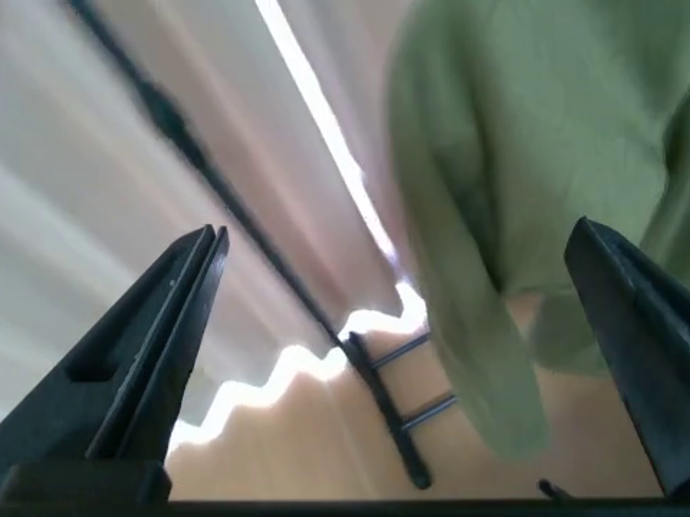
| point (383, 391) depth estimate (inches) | 41.1 |
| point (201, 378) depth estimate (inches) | 44.1 |
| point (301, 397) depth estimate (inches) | 45.8 |
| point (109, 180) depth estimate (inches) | 27.5 |
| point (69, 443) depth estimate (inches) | 3.8 |
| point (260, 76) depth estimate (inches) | 26.9 |
